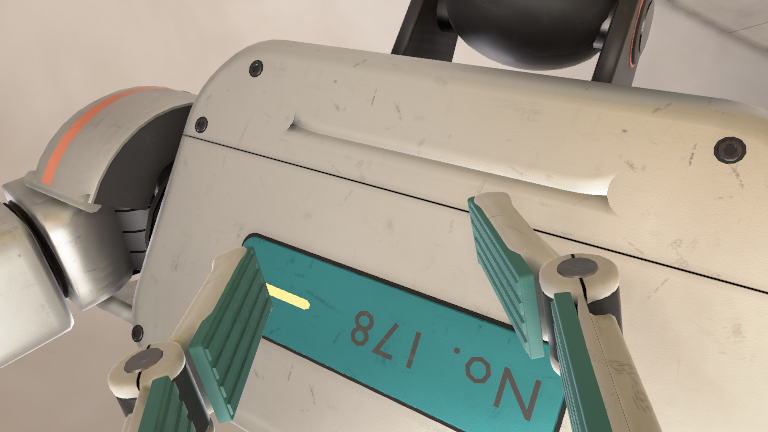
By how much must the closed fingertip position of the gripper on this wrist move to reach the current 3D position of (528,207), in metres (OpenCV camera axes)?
(0.077, -0.023, 0.105)

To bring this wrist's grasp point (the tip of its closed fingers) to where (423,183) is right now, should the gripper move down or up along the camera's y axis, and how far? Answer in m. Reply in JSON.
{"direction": "up", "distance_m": 0.037}

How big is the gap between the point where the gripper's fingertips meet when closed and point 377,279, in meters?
0.137

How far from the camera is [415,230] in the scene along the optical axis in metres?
0.302

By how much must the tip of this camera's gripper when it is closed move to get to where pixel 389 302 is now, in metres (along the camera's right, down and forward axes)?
(0.008, 0.028, 0.129)

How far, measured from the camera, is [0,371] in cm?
174.9

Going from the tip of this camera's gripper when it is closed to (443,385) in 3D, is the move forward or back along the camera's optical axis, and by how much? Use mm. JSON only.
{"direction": "forward", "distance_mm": 109}

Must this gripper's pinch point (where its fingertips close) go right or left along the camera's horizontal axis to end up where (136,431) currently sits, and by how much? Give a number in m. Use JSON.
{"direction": "left", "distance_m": 0.042}

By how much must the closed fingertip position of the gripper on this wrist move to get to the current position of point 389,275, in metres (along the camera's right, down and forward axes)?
(0.008, 0.014, 0.134)

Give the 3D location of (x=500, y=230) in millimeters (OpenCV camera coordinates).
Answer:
(32, 4, 151)

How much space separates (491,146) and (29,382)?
1.991 m

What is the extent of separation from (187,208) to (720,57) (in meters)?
2.718

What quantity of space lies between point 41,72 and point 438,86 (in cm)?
182.3

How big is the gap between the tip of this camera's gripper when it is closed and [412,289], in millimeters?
129

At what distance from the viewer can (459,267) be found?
0.288 m

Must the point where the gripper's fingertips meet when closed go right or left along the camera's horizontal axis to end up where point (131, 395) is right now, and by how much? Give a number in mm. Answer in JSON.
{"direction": "left", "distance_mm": 50}

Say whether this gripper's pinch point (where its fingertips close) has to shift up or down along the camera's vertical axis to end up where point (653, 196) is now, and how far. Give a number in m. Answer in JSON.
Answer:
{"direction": "up", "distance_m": 0.028}

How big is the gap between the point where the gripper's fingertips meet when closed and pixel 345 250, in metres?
0.150

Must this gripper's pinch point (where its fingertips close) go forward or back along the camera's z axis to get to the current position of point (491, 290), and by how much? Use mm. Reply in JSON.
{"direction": "forward", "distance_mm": 107}

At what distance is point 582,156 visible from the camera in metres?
0.268
